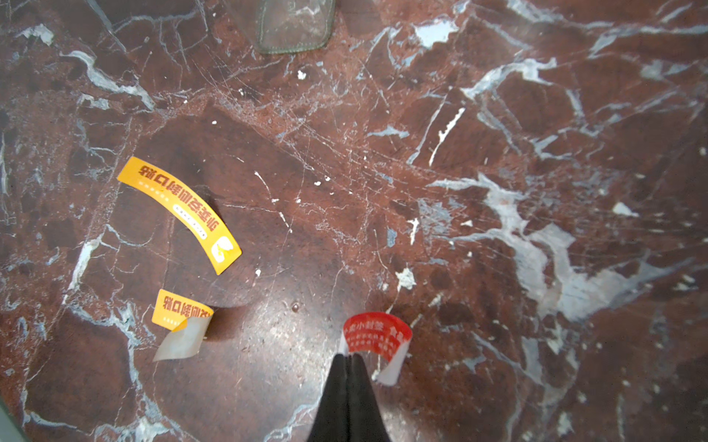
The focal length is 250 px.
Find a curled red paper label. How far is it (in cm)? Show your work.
Position in the image: (374, 332)
Edges: (342, 333), (405, 356)
Size in the image = √((405 − 342)² + (356 − 333)²) = 67 px
Physical size ≈ 3.1 cm
Depth = focal length × physical size ÷ size in the image = 250 × 3.1 ÷ 67 = 11.6 cm
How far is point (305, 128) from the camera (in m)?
0.148
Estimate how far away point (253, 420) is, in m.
0.134
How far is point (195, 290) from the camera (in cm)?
15.2
